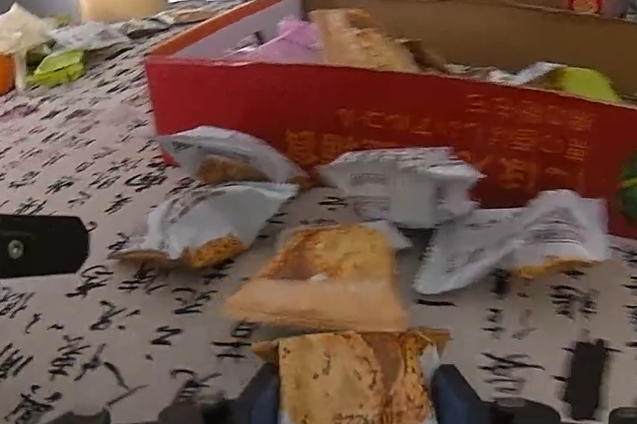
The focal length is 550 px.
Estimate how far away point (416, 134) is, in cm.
25.7
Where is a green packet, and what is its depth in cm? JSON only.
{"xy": [63, 66], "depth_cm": 46.6}
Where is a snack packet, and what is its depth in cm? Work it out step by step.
Pixel: (200, 225)
Edges: (201, 186), (208, 267)
Apparent span = √((208 - 201)² + (267 - 186)²) = 81 px
True span ≈ 3.5 cm
Distance from the camera = focal length × true span / apparent span = 550 × 3.5 / 81 = 23.8 cm
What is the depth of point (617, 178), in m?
0.238
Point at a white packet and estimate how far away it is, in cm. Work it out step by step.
Pixel: (401, 185)
Edges: (339, 188), (470, 188)
Apparent span = 470 - 339 = 131 px
True span ≈ 5.3 cm
Distance from the camera = focal length × true span / apparent span = 550 × 5.3 / 131 = 22.3 cm
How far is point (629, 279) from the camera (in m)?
0.230
